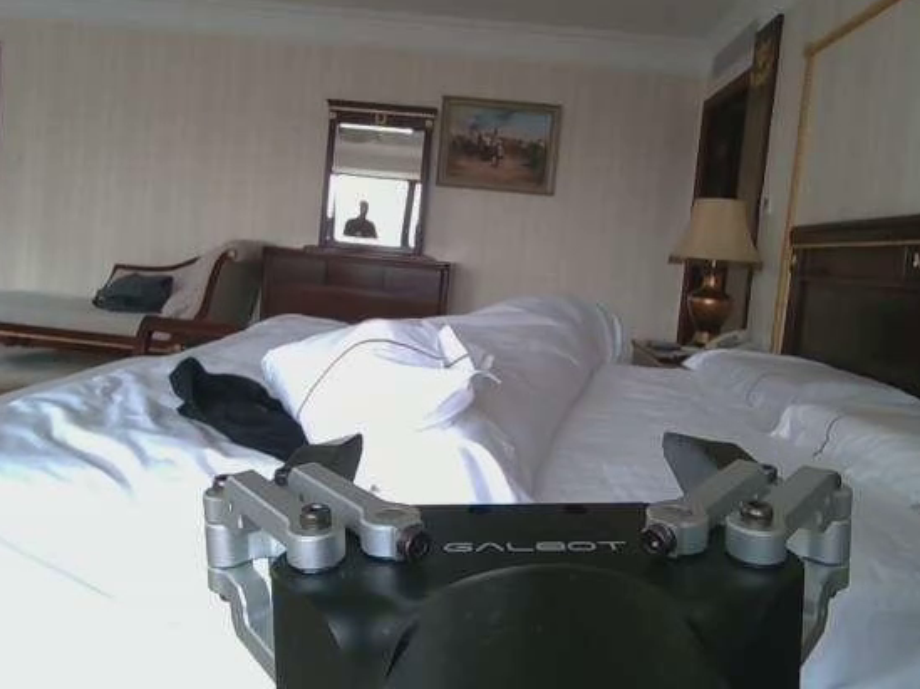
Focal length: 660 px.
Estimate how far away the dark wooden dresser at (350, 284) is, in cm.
409.3
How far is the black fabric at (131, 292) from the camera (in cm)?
395.1
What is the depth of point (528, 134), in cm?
445.3
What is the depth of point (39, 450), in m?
0.963
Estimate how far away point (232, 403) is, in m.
1.132
